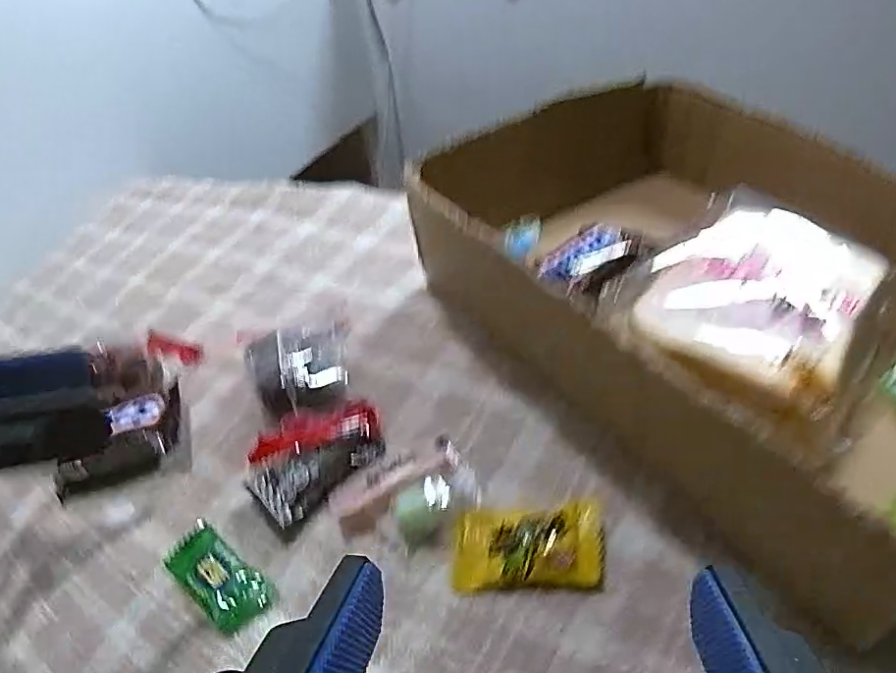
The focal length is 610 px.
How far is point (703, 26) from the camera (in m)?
0.524
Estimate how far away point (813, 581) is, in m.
0.155
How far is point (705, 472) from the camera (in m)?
0.171
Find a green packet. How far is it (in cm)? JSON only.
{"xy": [220, 567], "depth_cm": 19.0}
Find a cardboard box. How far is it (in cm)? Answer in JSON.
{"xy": [735, 424], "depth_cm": 14.3}
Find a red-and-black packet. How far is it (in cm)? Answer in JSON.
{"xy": [313, 464], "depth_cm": 21.1}
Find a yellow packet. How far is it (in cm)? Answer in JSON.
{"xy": [529, 547], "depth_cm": 18.6}
